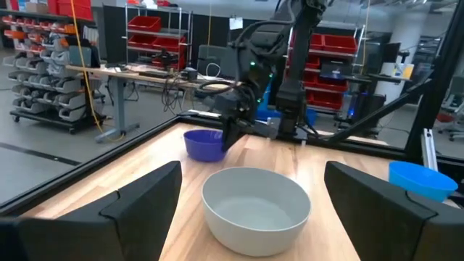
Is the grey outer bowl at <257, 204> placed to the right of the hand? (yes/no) yes
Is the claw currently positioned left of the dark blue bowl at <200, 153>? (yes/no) no
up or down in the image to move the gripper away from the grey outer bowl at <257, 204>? up
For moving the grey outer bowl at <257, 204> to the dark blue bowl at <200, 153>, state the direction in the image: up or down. up
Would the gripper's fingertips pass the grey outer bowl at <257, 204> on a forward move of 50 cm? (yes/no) yes
